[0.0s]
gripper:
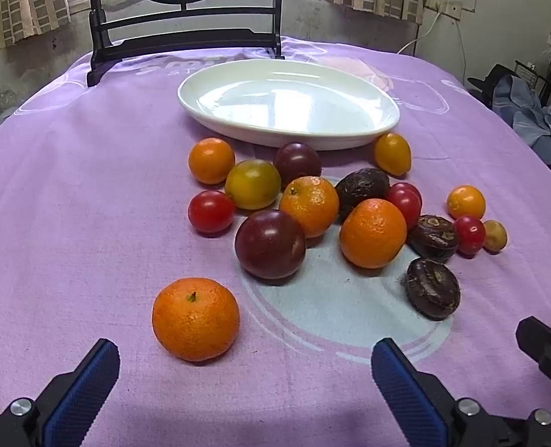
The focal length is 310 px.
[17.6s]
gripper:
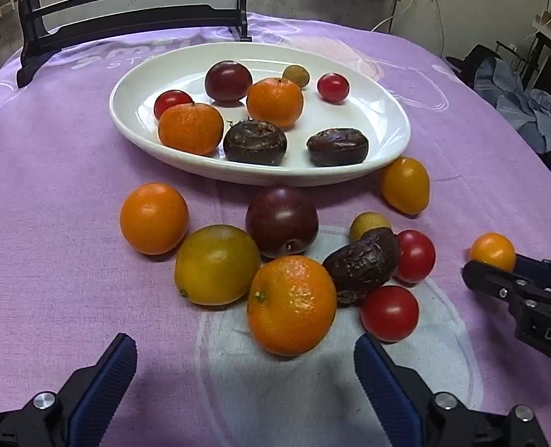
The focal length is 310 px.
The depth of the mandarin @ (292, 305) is 0.12 m.
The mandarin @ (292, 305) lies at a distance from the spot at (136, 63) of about 0.36 m.
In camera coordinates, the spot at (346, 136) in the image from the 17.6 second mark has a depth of 0.21 m.
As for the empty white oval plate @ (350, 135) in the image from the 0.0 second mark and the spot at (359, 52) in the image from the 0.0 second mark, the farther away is the spot at (359, 52) in the image from the 0.0 second mark.
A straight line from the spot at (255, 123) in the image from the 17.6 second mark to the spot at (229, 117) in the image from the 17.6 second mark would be 0.06 m long.
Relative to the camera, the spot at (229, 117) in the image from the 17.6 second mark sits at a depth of 0.25 m.
